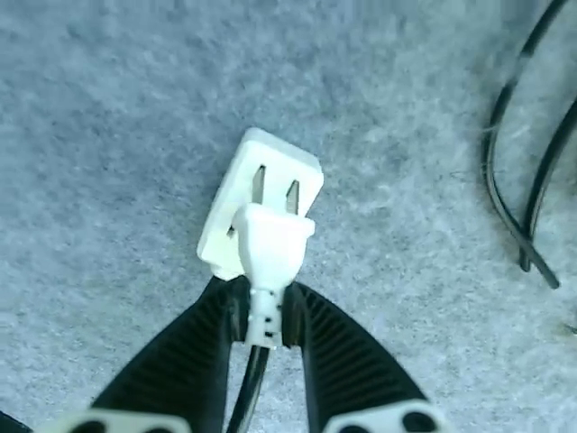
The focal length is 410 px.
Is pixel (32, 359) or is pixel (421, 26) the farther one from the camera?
Pixel (32, 359) is the farther one.
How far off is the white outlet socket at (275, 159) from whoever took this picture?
Close to 125mm.
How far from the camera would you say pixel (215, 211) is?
I'd estimate 137mm.
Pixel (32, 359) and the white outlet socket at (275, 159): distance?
approx 166mm
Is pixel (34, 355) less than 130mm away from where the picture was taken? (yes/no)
no
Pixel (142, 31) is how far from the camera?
Looks like 115mm.
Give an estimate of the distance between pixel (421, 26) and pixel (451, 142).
36mm
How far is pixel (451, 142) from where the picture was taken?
Approximately 128mm.
